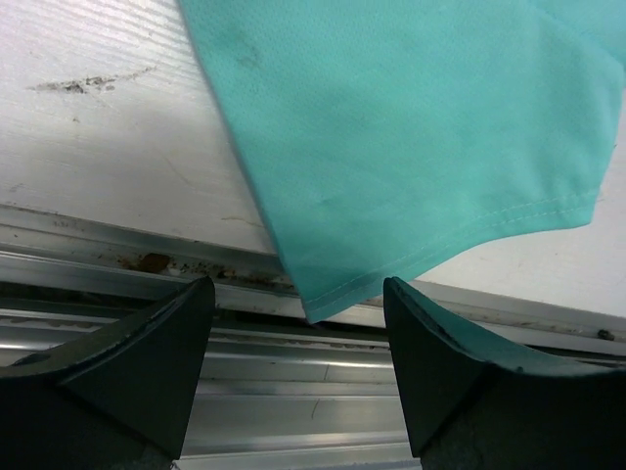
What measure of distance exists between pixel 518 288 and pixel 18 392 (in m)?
0.20

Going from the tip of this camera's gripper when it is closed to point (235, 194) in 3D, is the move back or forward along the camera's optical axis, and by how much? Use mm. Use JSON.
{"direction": "back", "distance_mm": 22}

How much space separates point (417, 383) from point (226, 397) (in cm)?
8.2

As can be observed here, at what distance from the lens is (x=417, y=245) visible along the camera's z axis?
15.9 cm

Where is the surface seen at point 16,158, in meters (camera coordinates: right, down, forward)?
(-0.079, -0.022, 0.102)

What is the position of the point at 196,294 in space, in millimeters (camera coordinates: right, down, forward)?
(-38, 18, 127)

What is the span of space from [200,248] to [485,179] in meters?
0.12

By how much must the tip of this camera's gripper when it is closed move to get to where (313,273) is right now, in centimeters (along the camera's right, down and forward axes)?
(0.6, -0.4, -0.4)

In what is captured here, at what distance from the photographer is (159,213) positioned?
0.12 meters

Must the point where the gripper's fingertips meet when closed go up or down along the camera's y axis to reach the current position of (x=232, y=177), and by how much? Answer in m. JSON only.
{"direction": "up", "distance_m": 0.037}

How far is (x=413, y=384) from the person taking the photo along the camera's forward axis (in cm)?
10.6

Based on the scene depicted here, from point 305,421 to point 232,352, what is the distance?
51 millimetres

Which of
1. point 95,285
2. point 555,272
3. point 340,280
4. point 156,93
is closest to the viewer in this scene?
point 156,93

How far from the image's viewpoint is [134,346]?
8.4 centimetres

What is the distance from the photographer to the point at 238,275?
150 mm

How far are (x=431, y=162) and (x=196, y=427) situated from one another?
0.455ft

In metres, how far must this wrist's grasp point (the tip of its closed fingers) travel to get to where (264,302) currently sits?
0.02

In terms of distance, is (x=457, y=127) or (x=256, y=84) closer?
(x=256, y=84)

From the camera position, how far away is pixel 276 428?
0.17 m

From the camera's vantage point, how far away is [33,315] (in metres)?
0.12

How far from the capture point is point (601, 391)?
0.136 feet

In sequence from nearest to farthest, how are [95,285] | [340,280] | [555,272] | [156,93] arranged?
[156,93] < [95,285] < [340,280] < [555,272]

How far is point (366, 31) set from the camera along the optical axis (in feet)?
0.41

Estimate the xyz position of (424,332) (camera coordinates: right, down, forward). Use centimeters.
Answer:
(2.8, 2.3, 9.4)

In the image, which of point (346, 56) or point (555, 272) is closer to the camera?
point (346, 56)

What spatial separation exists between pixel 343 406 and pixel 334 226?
8.8 centimetres

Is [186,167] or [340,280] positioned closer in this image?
[186,167]
